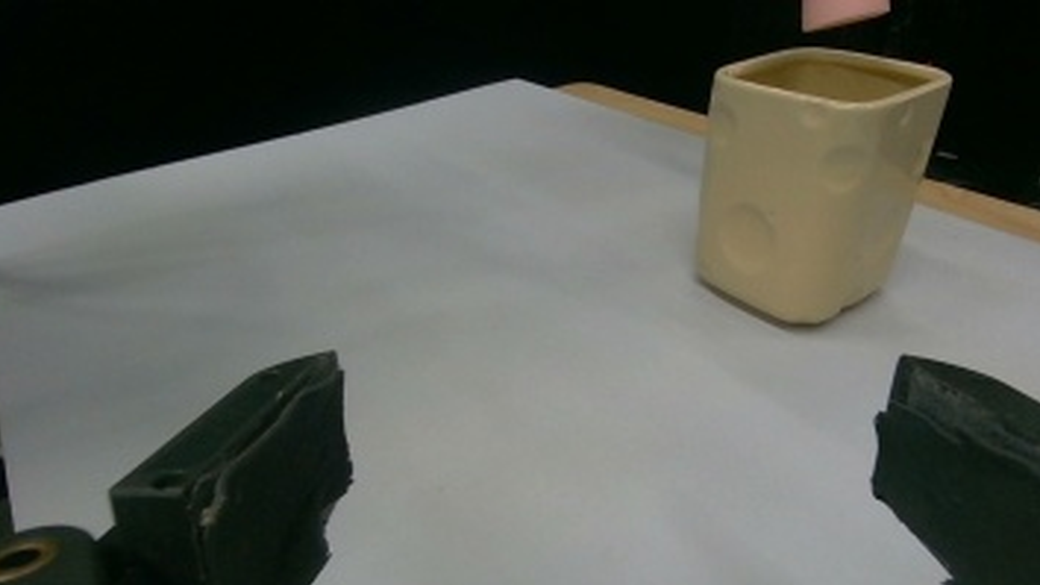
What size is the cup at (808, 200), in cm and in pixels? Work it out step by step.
Real size ≈ 13.7 cm
Edge pixels: (784, 323), (838, 52)
Apparent size = √((838 − 784)² + (323 − 52)²) = 276 px
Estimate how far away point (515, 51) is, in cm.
102.7
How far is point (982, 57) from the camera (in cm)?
156.2
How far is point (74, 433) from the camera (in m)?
0.276
